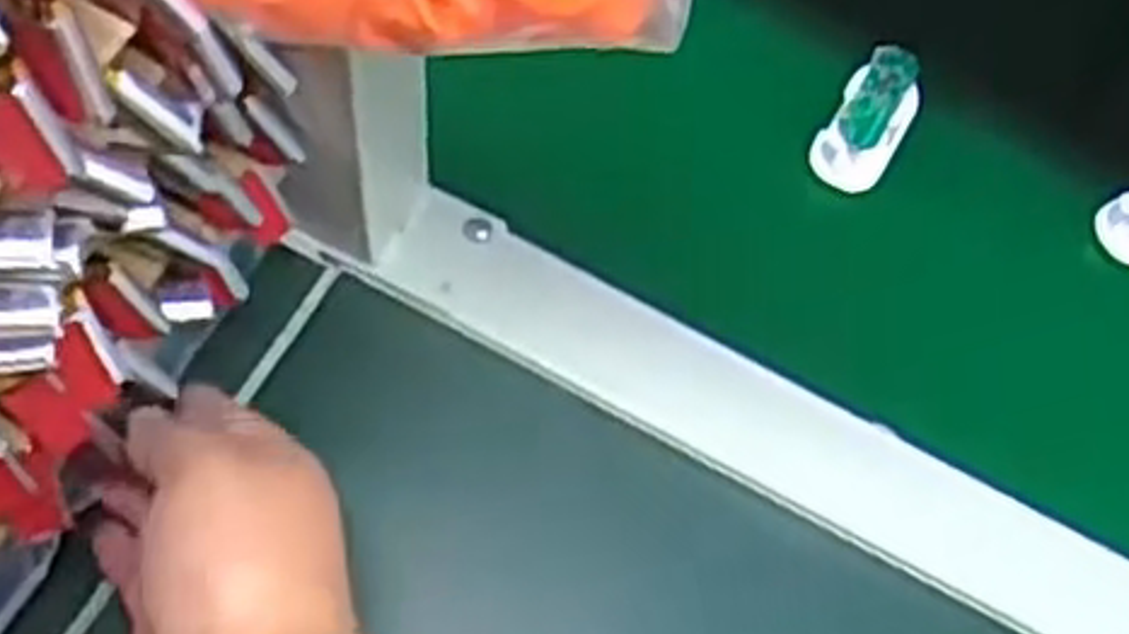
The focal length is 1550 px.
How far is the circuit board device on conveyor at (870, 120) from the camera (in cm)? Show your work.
Opposite edges: (910, 51), (830, 188)
Real size ≈ 6.0 cm
Apparent size = sqrt((910 - 830)^2 + (188 - 51)^2) = 159 px
Distance from the camera = focal length * real size / apparent size = 1550 * 6.0 / 159 = 58.5 cm
